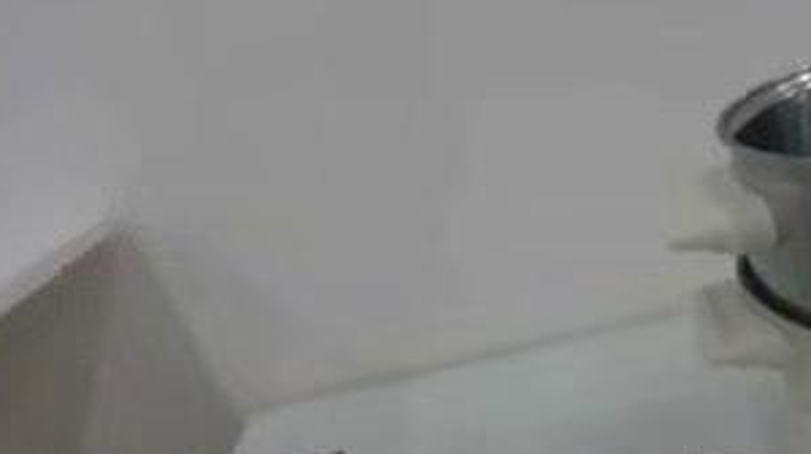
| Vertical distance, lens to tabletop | 33.6 centimeters |
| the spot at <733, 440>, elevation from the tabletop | 0.0 centimeters |
